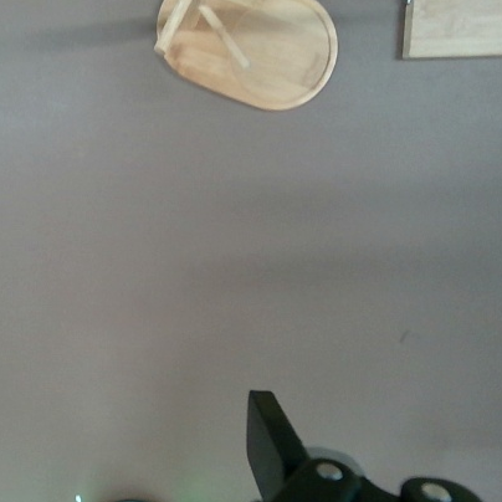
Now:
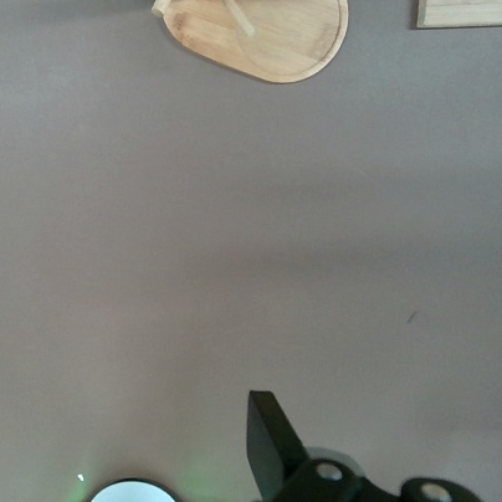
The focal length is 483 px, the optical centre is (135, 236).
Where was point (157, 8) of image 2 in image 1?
[159, 46]
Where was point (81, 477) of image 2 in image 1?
[79, 499]
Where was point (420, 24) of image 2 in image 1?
[406, 55]
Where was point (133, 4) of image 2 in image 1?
[131, 34]
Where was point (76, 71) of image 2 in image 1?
[75, 98]
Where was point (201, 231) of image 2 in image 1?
[198, 253]
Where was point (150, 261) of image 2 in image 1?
[148, 283]
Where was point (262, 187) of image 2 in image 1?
[257, 210]
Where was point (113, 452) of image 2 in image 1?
[111, 473]
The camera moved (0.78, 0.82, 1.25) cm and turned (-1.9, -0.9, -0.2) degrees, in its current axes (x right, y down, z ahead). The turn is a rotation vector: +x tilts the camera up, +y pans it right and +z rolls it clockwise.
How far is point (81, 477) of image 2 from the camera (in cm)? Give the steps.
Same point in image 1: (79, 499)
Lens distortion: small
Corrected for the turn = (79, 499) rotated by (1.9, 0.9, 0.2) degrees = (87, 478)
Shift in x = 87 − 81 = 6 px, too small to triangulate
Estimated depth ≈ 71.8 cm
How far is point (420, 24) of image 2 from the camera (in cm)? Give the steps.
Same point in image 1: (406, 55)
Lens distortion: small
Corrected for the turn = (406, 55) rotated by (1.9, 0.9, 0.2) degrees = (420, 36)
Shift in y = 36 − 24 = 12 px
Pixels from centre = 36 − 236 = -200 px
Depth = (focal length × move down − pixels from centre × move ahead) ÷ shift = (483 × 0.82 − (-200) × 1.25) ÷ 12 = (396.06 − (-250)) ÷ 12 = 646.06 ÷ 12 = 53.8 cm
